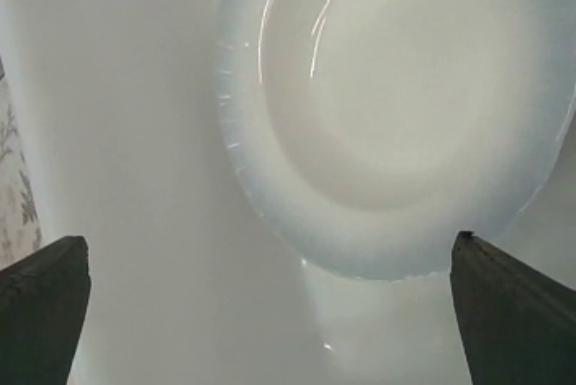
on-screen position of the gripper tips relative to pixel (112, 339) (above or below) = above
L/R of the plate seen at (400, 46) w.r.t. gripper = right
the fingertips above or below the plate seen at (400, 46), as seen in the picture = below
